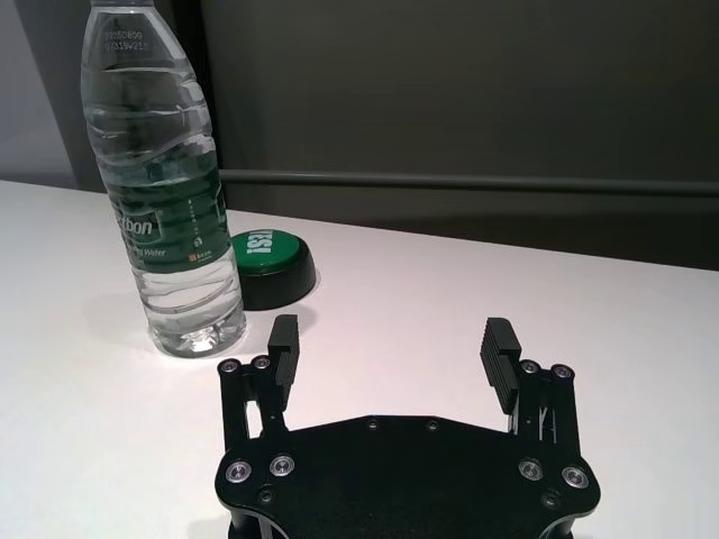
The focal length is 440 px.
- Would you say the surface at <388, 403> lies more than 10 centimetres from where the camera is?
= Yep
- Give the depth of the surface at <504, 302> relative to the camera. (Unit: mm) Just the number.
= 350
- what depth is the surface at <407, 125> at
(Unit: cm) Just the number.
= 84
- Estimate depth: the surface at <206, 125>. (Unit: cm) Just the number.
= 24
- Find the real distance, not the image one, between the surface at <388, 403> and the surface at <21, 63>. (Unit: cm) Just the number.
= 59
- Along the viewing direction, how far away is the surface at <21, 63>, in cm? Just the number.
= 52
